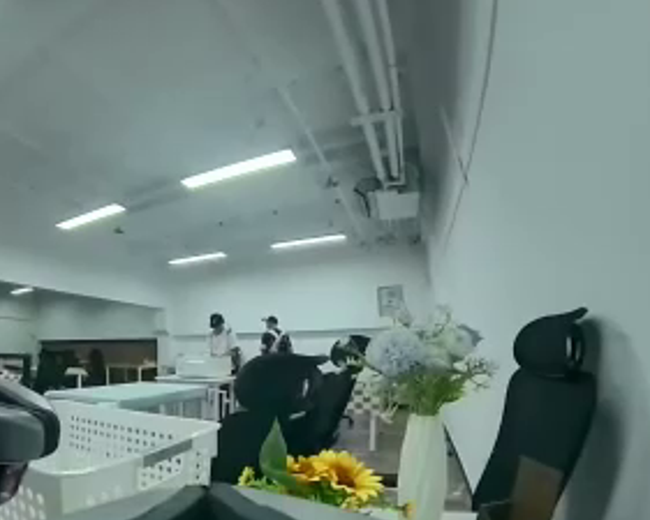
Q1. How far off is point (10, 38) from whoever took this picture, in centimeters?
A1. 200.9 centimeters

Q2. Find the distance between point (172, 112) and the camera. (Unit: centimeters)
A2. 354.8 centimeters

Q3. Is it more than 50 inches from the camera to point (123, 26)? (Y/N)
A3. Y

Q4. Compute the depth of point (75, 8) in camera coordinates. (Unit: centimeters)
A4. 205.2 centimeters

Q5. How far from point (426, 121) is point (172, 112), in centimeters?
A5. 265.5 centimeters

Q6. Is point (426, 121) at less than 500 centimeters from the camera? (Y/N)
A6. Y

